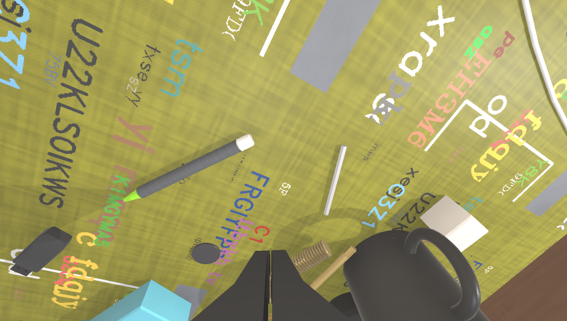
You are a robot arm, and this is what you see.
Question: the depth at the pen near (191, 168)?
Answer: ~6.6 inches

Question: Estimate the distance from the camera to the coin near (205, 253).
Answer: ~8.4 inches

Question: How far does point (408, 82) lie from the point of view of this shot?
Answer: ~6.7 inches

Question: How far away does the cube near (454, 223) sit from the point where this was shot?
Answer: ~7.9 inches

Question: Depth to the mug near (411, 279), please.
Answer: ~7.4 inches

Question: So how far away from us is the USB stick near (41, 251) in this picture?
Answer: ~7.1 inches

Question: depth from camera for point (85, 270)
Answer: ~8.1 inches

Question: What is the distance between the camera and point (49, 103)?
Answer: ~5.7 inches

